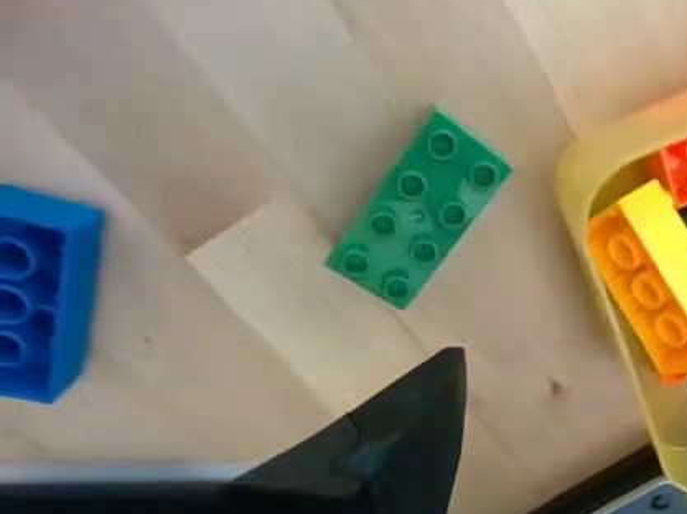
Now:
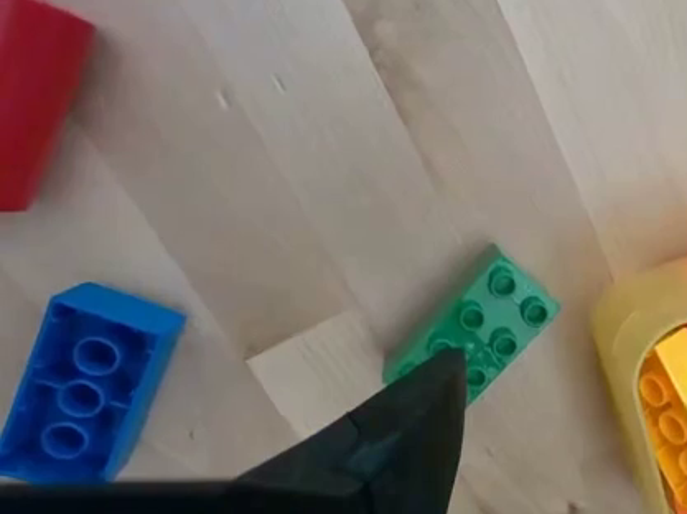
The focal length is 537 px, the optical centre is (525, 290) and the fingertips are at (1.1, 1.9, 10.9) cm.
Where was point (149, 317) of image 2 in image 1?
[56, 213]
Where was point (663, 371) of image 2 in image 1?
[632, 232]
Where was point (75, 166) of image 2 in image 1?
out of view
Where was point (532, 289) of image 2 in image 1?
[478, 149]
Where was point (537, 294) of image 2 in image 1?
[483, 153]
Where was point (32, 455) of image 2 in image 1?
out of view
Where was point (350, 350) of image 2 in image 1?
[292, 235]
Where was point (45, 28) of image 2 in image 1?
out of view
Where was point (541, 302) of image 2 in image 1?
[487, 162]
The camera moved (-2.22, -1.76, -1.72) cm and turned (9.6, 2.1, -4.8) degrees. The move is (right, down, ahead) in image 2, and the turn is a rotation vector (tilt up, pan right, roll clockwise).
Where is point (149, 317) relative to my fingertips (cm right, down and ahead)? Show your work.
Match in image 1: (56, 213)
Lens distortion: small
Without the rotation = (56, 213) rotated by (-9.6, -2.1, 4.8) degrees = (33, 262)
Disparity in x = 33 − 149 = -116 px
Pixels from centre = 33 − 525 = -492 px
Depth = (focal length × move right − pixels from centre × move ahead) / disparity = (537 × (-2.22) − (-492) × (-1.72)) / (-116) = (-1192.14 − 846.24) / (-116) = -2038.38 / (-116) = 17.6 cm
Right of the camera ≈ -12.5 cm
Down from the camera ≈ 0.9 cm
From the fingertips = (right, down, depth) − fingertips = (-12.5, 0.9, 17.6) − (1.1, 1.9, 10.9) = (-13.6, -1.0, 6.7) cm
Between the fingers? no
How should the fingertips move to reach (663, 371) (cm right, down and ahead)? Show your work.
Match in image 1: (632, 232)
Lens distortion: small
Without the rotation = (632, 232) rotated by (-9.6, -2.1, 4.8) degrees = (612, 330)
Disparity in x = 612 − 663 = -51 px
Pixels from centre = 612 − 525 = 87 px
Depth = (focal length × move right − pixels from centre × move ahead) / disparity = (537 × (-2.22) − 87 × (-1.72)) / (-51) = (-1192.14 − (-149.64)) / (-51) = -1042.5 / (-51) = 20.4 cm
Right of the camera = (x − centre x) × depth / focal length = (663 − 525) × 20.4 / 537 = 5.2 cm
Down from the camera = (y − centre y) × depth / focal length = (371 − 290) × 20.4 / 537 = 3.1 cm
From the fingertips = (right, down, depth) − fingertips = (5.2, 3.1, 20.4) − (1.1, 1.9, 10.9) = (4.1, 1.2, 9.5) cm
Between the fingers? no
